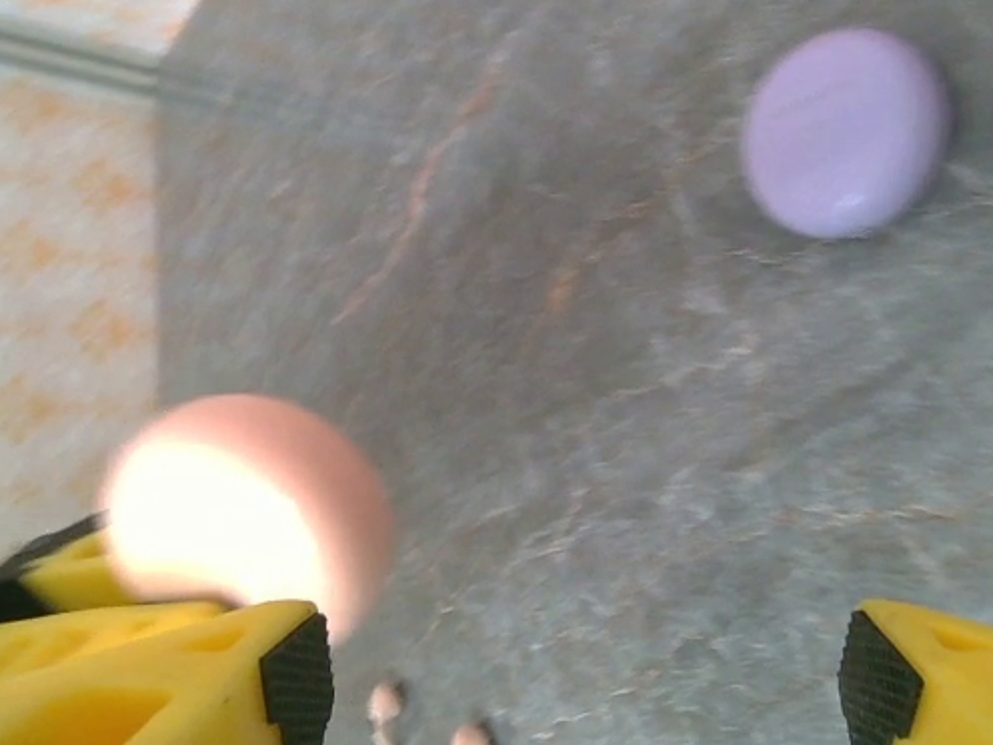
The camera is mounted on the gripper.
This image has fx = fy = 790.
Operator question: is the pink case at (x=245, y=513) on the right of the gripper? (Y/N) N.
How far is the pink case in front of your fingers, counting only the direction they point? 3.0 centimetres.
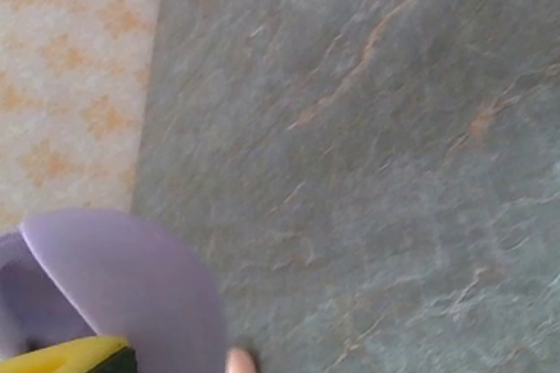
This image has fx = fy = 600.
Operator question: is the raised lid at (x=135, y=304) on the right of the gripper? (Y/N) N.
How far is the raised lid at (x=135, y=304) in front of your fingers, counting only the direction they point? 1.0 centimetres.
